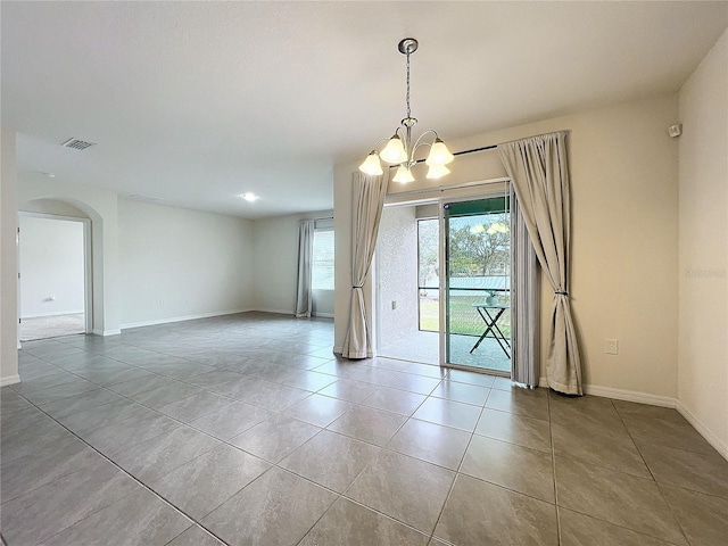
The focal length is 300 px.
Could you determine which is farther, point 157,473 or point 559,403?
point 559,403

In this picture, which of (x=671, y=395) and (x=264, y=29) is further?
(x=671, y=395)

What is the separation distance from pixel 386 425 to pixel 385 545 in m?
1.02

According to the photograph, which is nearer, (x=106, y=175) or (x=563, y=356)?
(x=563, y=356)

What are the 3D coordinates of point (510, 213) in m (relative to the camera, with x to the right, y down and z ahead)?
(1.54, -0.63, 3.19)

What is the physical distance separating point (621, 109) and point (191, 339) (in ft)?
21.0

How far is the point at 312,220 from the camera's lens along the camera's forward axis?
7.55 meters

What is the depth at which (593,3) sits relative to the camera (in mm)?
1709

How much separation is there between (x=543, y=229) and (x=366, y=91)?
2.06m

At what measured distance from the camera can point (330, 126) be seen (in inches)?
124

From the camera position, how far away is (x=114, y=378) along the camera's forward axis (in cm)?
336

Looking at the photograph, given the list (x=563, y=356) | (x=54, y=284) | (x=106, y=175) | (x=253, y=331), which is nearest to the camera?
(x=563, y=356)

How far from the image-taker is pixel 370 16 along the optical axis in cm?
178

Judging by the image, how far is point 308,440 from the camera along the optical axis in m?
2.11

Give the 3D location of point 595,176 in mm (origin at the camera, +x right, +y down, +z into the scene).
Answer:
(2147, -891, 2816)

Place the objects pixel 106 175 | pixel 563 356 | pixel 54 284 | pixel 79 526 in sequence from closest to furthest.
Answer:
pixel 79 526, pixel 563 356, pixel 106 175, pixel 54 284

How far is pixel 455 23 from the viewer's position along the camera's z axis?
183cm

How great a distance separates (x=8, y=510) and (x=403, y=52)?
3384mm

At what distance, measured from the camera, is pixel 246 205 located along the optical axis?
6.87 meters

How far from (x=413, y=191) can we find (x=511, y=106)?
1351 mm

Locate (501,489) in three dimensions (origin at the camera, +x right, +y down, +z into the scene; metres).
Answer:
(0.74, 1.16, 1.63)

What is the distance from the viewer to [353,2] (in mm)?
1691

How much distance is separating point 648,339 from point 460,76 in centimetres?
274
